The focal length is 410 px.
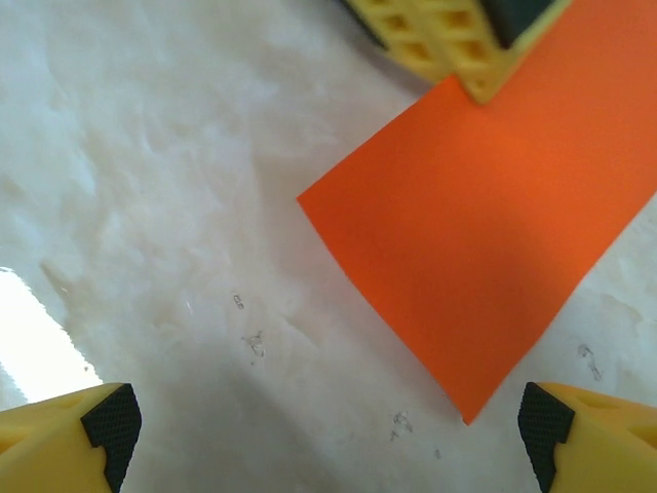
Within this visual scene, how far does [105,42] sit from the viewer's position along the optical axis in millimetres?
150

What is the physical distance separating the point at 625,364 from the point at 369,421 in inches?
4.12

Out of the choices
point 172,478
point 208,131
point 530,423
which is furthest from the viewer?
point 208,131

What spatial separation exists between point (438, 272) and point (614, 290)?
0.08 meters

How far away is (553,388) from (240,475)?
0.311ft

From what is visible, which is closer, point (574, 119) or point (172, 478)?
point (172, 478)

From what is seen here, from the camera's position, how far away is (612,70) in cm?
16.8

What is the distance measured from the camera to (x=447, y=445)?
13.8cm

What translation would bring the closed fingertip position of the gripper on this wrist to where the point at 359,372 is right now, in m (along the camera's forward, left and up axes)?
(0.045, -0.010, -0.006)

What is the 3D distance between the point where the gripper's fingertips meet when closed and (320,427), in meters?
0.04

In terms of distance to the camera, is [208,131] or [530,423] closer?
[530,423]

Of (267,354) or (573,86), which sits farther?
(573,86)

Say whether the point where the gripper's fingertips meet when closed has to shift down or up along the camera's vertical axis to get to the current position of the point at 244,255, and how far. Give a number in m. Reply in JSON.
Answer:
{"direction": "up", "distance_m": 0.034}

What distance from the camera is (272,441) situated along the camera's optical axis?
129 millimetres

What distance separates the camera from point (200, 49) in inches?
6.12

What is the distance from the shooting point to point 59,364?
124 mm

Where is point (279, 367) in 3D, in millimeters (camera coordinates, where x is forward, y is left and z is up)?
(134, 16, -39)

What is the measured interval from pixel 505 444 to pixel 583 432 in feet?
0.26

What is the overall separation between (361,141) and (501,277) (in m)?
0.07

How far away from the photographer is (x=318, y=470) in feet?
0.42

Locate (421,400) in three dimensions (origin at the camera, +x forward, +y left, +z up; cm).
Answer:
(14.0, -3.2, -5.2)

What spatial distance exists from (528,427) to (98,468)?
0.305ft

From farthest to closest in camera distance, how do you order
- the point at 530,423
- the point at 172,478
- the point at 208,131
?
the point at 208,131
the point at 172,478
the point at 530,423

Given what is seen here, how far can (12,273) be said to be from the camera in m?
0.13

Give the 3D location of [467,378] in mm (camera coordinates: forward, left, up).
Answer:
(140, -48, -44)

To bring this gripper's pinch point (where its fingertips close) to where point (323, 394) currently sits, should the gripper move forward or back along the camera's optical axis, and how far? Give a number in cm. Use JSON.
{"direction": "forward", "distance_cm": 4.1}

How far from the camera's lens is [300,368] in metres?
0.14
